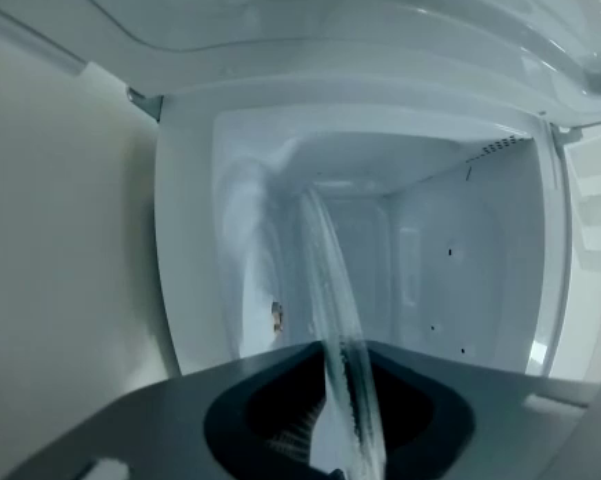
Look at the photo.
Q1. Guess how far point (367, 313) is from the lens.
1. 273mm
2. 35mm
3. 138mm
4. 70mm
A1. 1. 273mm

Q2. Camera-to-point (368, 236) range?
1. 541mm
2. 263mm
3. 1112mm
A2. 2. 263mm

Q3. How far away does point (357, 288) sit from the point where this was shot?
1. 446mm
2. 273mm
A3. 2. 273mm

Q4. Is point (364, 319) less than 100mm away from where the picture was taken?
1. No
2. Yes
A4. 1. No

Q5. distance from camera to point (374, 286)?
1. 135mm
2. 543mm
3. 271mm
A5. 3. 271mm

